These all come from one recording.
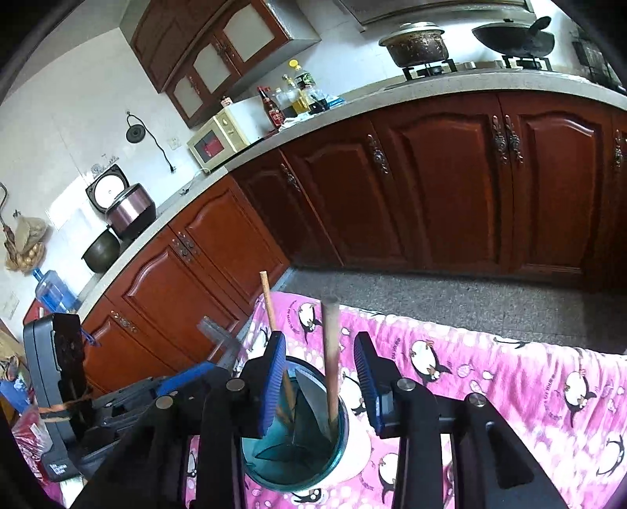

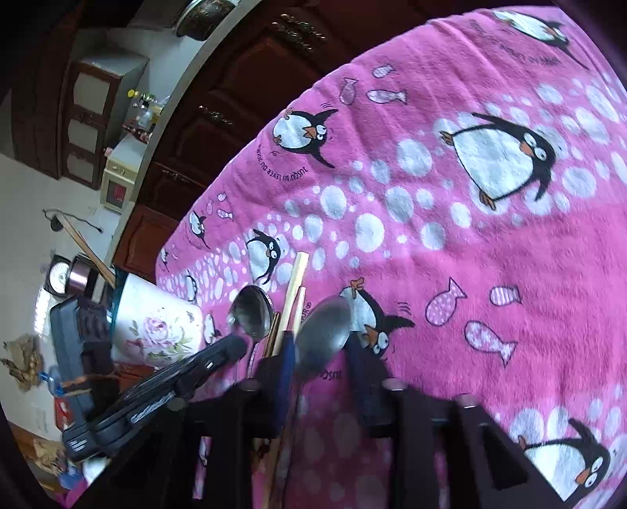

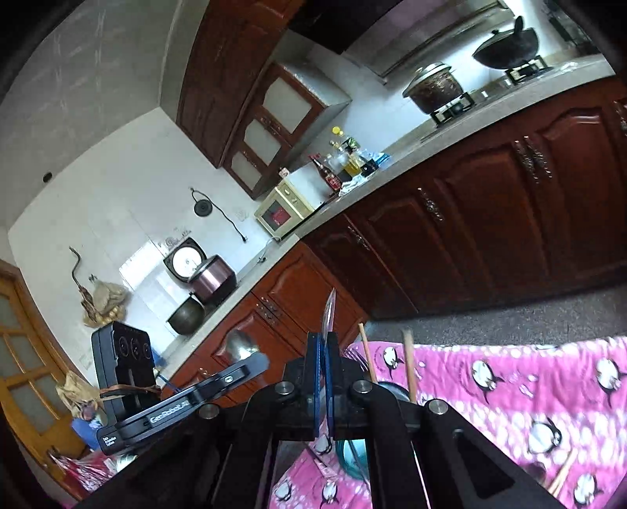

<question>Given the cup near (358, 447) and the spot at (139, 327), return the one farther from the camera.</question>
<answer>spot at (139, 327)</answer>
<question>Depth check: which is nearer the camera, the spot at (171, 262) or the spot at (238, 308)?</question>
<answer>spot at (238, 308)</answer>
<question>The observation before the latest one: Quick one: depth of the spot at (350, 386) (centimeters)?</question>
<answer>11</answer>
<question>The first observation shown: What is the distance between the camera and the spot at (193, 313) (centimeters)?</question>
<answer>104</answer>
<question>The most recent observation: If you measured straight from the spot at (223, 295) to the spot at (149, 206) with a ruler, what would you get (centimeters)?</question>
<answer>98</answer>
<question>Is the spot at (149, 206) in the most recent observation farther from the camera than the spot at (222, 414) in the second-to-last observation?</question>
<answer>yes</answer>
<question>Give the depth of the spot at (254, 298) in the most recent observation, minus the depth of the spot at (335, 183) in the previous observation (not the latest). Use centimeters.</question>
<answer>102</answer>
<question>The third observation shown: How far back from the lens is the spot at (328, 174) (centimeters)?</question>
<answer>128</answer>
